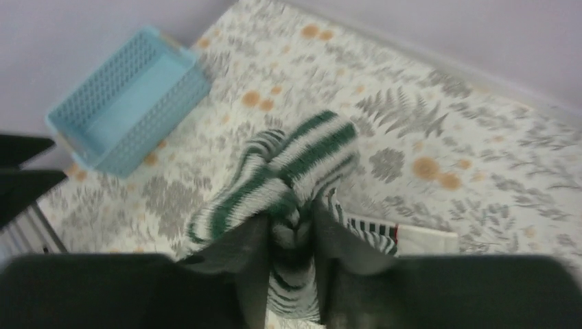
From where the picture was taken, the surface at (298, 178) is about 13.7 centimetres away.
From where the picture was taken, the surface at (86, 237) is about 57.5 centimetres away.
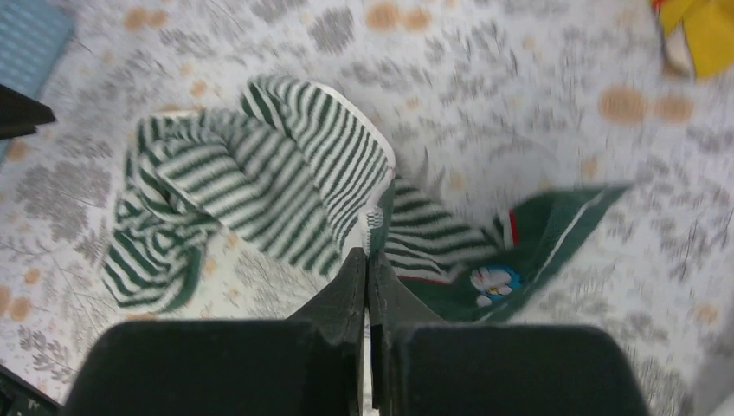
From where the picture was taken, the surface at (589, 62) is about 35.5 centimetres away.
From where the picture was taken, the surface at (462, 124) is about 37.0 centimetres away.
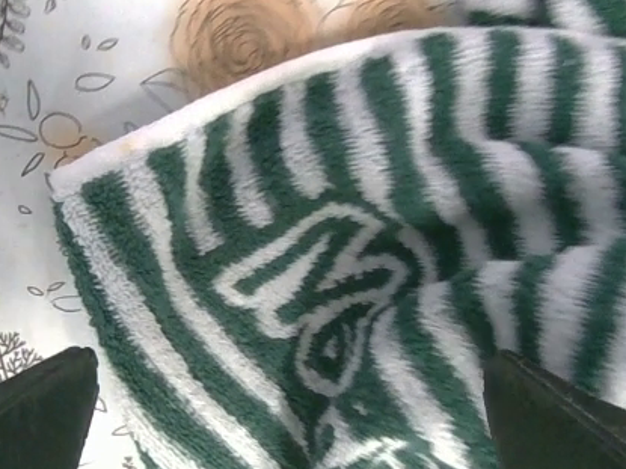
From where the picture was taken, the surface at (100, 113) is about 15.9 centimetres away.
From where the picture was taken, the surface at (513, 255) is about 16.3 centimetres away.
